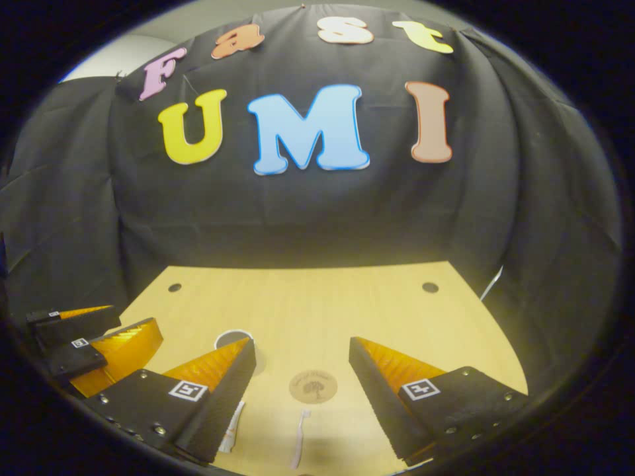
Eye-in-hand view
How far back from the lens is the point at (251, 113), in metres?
0.449 m
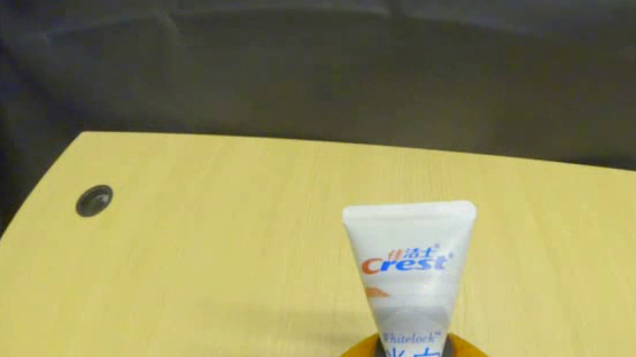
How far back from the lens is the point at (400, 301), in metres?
0.109 m
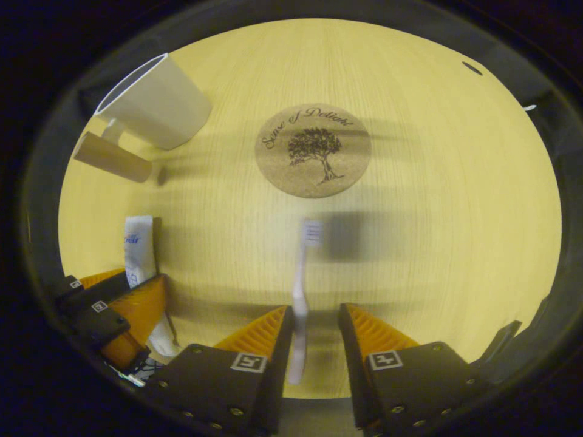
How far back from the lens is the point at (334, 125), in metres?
0.148 m
